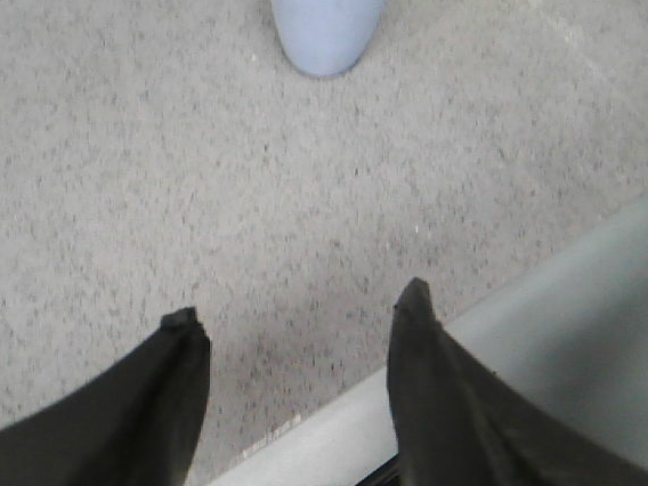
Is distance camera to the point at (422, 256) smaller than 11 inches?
No.
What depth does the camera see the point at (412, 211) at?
14.1 inches.
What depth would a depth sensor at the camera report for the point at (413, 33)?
15.9 inches.
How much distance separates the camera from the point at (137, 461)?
3.1 inches.
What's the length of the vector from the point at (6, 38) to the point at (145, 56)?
3.8 inches.
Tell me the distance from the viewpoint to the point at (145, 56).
15.2 inches.
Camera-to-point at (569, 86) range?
15.6 inches.
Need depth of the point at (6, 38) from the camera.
15.1 inches.
